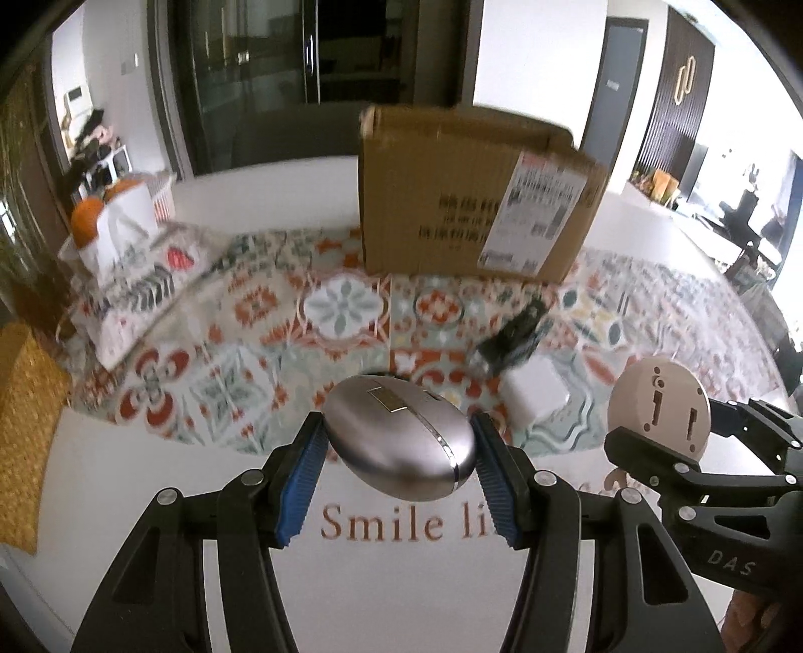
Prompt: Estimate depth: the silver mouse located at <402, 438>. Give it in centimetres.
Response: Around 9.3 cm.

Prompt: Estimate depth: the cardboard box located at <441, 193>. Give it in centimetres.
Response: Around 24.1 cm.

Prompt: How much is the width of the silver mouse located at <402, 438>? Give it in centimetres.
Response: Looks like 3.8 cm.

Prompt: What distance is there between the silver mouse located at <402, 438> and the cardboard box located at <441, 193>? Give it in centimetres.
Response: 21.8 cm

